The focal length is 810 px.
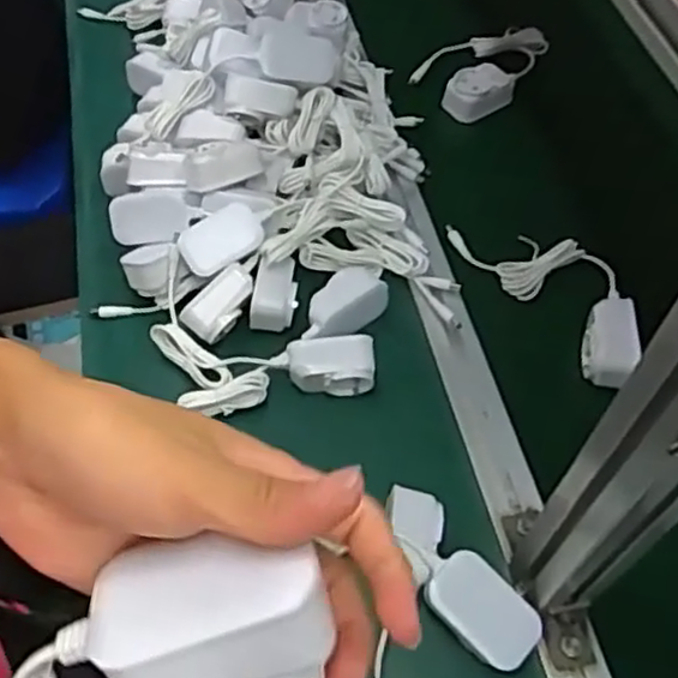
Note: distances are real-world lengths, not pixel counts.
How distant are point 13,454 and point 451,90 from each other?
26.71 inches

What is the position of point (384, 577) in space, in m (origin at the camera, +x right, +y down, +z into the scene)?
(0.013, 0.073, 0.263)

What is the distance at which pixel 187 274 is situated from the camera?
687 mm

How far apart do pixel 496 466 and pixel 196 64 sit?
46.9cm

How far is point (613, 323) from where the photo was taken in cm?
68.7

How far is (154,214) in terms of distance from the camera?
0.685 m

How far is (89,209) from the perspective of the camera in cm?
75.3

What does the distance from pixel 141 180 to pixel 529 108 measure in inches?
15.83

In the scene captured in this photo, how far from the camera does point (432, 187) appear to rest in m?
0.835

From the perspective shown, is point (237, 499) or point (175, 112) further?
point (175, 112)

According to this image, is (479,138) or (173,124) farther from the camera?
(479,138)

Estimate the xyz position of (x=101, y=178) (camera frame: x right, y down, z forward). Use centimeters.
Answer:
(-23.1, -15.7, 75.1)

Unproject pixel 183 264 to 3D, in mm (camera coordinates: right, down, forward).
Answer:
(-136, -65, 684)

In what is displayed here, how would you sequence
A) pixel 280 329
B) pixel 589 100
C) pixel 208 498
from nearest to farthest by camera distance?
pixel 208 498 < pixel 280 329 < pixel 589 100

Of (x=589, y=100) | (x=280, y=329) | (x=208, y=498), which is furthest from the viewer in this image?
(x=589, y=100)

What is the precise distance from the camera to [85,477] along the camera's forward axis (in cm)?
24.0

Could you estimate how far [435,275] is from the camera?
0.733 meters

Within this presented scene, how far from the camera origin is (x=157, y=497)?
23.7cm

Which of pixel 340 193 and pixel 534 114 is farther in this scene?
pixel 534 114

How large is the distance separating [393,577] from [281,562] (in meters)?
0.040

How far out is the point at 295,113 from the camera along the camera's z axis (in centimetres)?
75.3

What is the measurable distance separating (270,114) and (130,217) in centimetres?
17.0

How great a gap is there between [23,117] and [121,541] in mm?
1062
